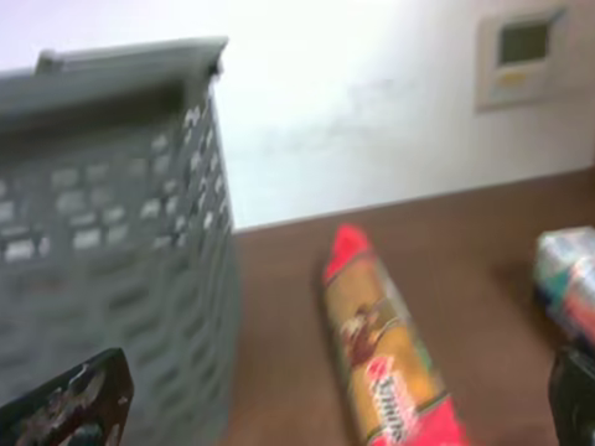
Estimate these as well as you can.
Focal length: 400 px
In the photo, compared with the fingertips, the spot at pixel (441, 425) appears lower.
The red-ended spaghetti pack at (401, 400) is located 213 mm from the end effector's fingertips.
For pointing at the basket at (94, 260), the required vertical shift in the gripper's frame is down.
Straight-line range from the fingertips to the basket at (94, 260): 164 mm.
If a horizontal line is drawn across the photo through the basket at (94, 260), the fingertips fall below it.
